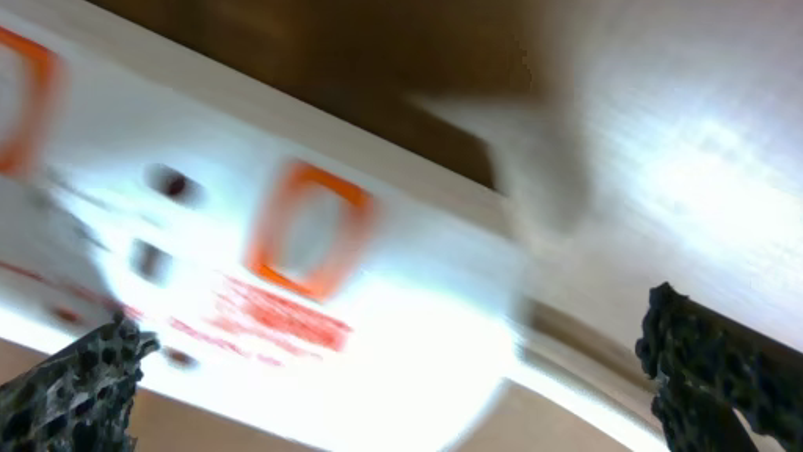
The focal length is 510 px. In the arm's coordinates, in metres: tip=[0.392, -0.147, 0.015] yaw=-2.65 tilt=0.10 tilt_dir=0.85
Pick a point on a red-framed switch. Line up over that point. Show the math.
Red-framed switch: at (311, 226)
Going straight down, the gripper lands at: (369, 341)
Offset right in the image ≈ -0.010 m
Offset up in the image ≈ 0.025 m
Image right, in the arm's axes = (cos(yaw), sin(yaw)) = (cos(-2.65), sin(-2.65)) = (-0.882, -0.472)
Image up, in the arm's axes = (-sin(yaw), cos(yaw)) = (0.472, -0.882)
Move = offset right × image right + offset up × image up = -0.010 × (-0.882, -0.472) + 0.025 × (0.472, -0.882) = (0.021, -0.017) m
New position = tip + move = (0.392, -0.147) + (0.021, -0.017) = (0.413, -0.164) m
Distance to move = √(0.021² + (-0.017)²) = 0.027 m
Already lined up (within 0.02 m)? 0.027 ≥ 0.02, so no
